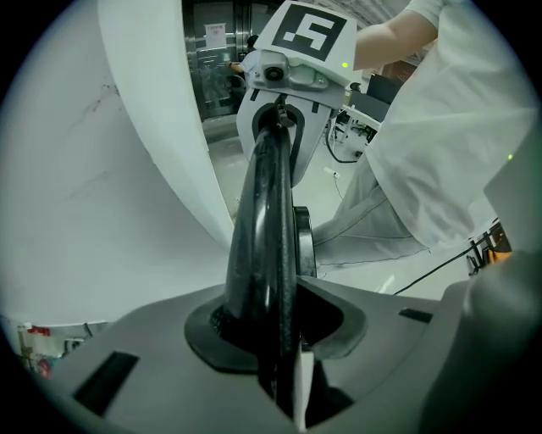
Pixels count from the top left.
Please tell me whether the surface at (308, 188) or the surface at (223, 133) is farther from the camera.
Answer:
the surface at (223, 133)
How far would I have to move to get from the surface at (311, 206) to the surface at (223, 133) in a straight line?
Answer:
6.2 feet
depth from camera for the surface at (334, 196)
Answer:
4.6 feet
